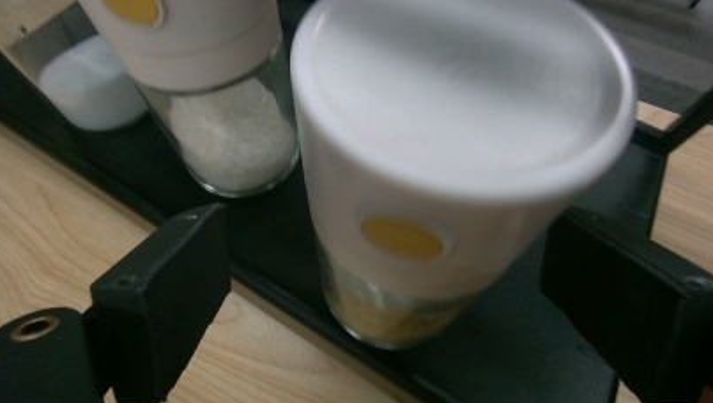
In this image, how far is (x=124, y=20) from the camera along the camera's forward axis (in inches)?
4.17

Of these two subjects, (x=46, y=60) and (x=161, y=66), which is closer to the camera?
(x=161, y=66)

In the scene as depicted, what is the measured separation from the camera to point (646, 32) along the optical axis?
1356mm

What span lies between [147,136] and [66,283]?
8.7 centimetres

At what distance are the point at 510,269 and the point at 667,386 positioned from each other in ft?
0.412

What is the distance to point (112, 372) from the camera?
0.201 ft

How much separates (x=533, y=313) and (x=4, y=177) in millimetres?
289

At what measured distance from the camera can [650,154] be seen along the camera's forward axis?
0.730 feet

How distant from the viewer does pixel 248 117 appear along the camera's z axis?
152mm

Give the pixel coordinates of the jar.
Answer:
(439, 205)

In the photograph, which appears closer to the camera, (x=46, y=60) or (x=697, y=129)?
(x=46, y=60)

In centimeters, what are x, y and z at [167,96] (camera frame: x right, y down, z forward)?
(-6.7, -3.7, 13.4)

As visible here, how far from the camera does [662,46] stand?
4.339 ft

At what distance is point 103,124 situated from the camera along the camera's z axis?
8.40 inches

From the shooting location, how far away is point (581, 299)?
0.080 metres

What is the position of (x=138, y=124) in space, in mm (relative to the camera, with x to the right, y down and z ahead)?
(-128, -45, 224)

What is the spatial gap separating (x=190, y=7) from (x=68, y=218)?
0.158 m

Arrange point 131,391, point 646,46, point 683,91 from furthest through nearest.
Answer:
point 646,46 > point 683,91 > point 131,391
